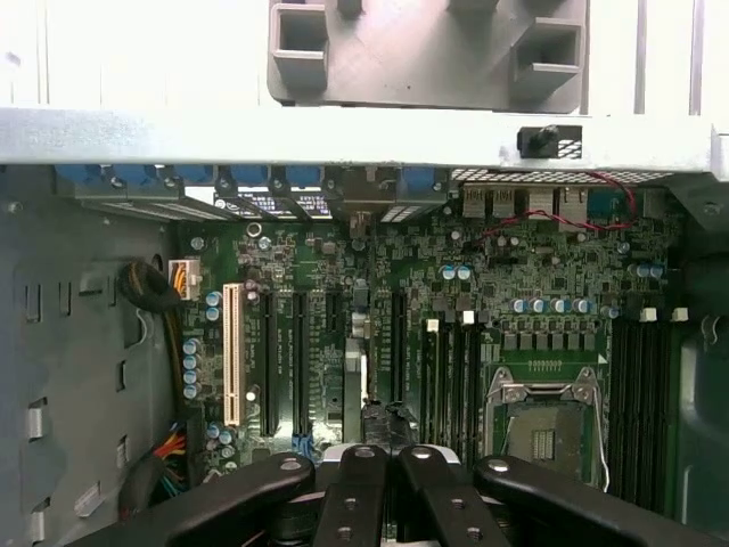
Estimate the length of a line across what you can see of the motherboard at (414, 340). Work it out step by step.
Physical span ≈ 27.4 cm
Edges: (183, 332), (611, 347)
Span in pixels = √((611 - 183)² + (347 - 332)²) = 428 px
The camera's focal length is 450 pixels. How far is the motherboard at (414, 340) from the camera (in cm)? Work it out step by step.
Depth = focal length · physical span / span in pixels = 450 · 27.4 / 428 = 28.8 cm
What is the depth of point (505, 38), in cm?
29.5
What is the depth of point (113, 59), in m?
0.295
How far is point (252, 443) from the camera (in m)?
0.284
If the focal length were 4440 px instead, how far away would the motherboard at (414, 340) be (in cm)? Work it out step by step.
Depth = focal length · physical span / span in pixels = 4440 · 27.4 / 428 = 284.2 cm
